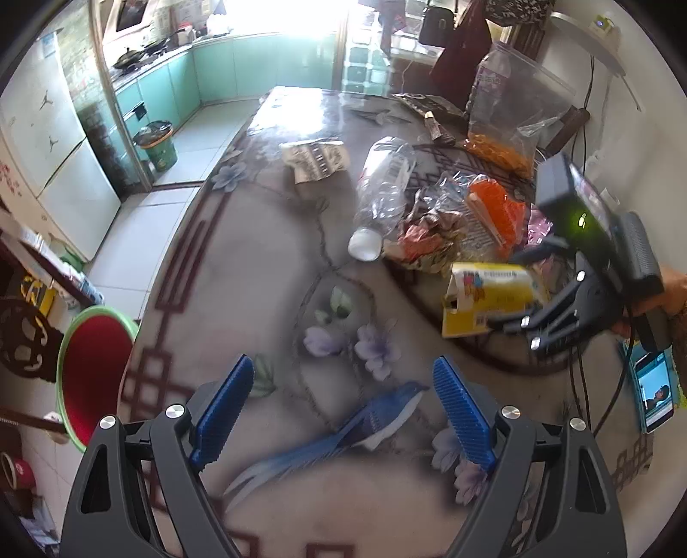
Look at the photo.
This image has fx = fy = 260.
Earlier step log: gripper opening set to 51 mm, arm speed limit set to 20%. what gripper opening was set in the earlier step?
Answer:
The gripper opening was set to 51 mm.
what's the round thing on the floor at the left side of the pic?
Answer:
It's a basin or bucket with a red inside and a green rim.
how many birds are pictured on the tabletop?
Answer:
one bird
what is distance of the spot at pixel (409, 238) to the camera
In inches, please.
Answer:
around 9.2 inches
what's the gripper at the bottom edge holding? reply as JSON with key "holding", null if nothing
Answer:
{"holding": null}
